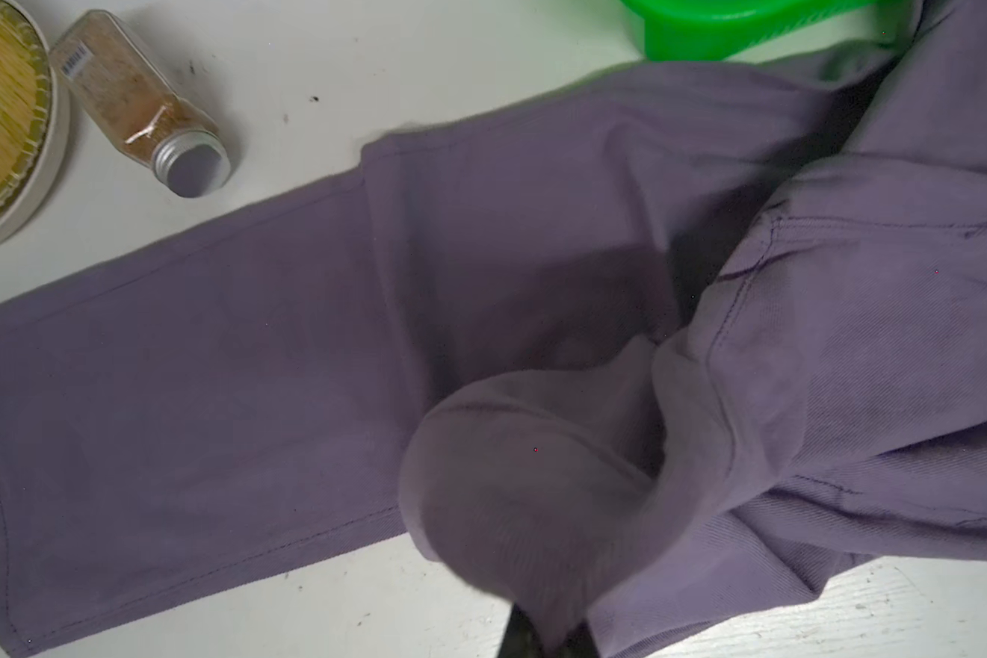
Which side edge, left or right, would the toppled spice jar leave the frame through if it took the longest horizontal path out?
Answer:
right
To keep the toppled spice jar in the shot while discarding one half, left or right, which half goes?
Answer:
right
